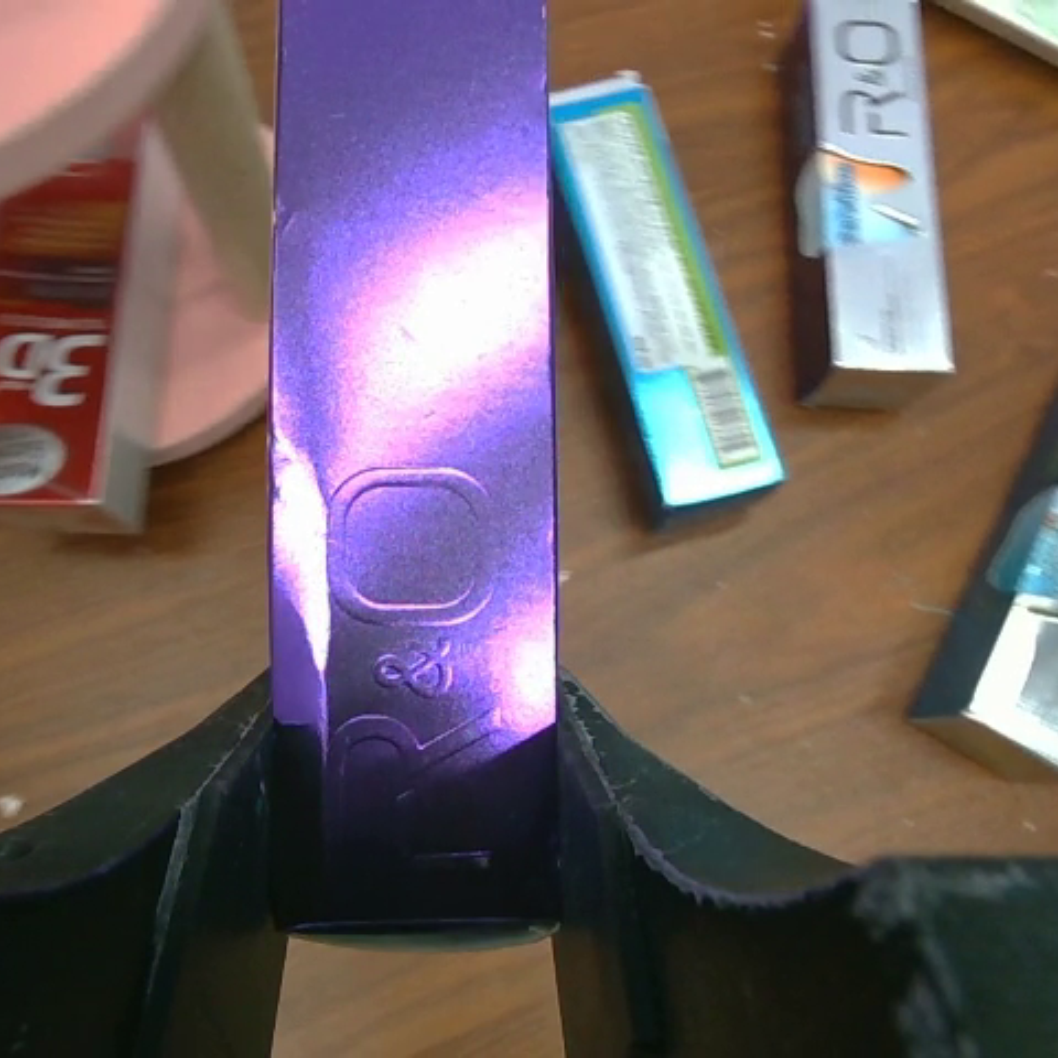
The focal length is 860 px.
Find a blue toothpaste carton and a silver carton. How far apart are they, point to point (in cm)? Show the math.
Blue toothpaste carton: at (686, 380), depth ≈ 33.6 cm
Silver carton: at (871, 340), depth ≈ 34.2 cm
Offset in the image plane ≈ 7.8 cm
Depth offset = 34.2 − 33.6 = 0.6 cm
Straight-line distance = √(offset in the image plane² + depth offset²) = √(7.8² + 0.6²) = 7.8 cm
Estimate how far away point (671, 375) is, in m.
0.34
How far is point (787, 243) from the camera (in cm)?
39.6
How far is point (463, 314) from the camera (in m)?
0.12
